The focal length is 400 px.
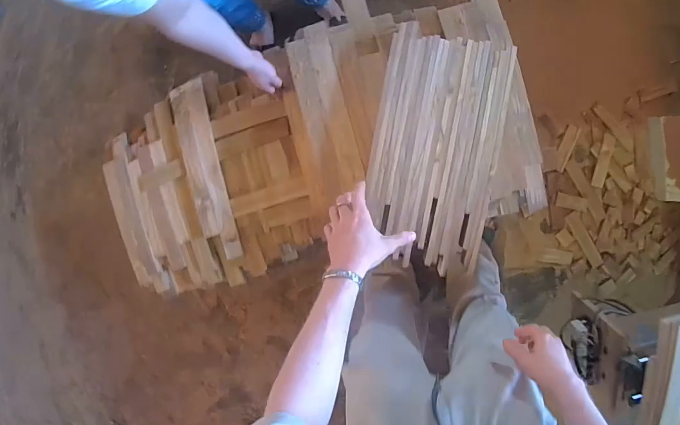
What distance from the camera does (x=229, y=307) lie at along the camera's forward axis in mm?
1355

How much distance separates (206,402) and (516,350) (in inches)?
51.86

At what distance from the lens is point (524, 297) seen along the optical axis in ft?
3.996

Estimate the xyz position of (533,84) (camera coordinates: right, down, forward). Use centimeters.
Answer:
(62.0, -44.0, 114.4)

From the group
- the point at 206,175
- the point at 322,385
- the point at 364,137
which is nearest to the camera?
the point at 322,385

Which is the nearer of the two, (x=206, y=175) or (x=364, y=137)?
(x=364, y=137)

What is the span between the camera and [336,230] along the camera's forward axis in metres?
0.577

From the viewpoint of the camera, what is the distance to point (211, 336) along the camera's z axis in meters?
1.360

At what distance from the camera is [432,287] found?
3.995ft

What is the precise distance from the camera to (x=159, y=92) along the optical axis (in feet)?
4.165

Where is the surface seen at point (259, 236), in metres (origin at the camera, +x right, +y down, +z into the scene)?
(-0.201, 0.057, 0.970)

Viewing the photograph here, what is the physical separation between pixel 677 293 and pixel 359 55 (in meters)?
1.483

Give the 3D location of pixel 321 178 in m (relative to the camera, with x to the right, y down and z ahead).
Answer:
(-0.039, -0.070, 0.812)

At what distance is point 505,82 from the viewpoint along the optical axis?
2.205 ft

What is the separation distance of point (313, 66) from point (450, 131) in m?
0.300

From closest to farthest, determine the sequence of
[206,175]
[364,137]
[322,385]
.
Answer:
[322,385] → [364,137] → [206,175]

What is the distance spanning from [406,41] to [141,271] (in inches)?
35.59

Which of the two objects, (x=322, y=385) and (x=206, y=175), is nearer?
(x=322, y=385)

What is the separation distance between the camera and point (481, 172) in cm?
70.9

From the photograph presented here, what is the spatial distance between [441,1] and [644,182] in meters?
0.943

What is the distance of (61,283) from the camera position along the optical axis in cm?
143.7

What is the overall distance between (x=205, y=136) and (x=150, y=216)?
0.276 metres
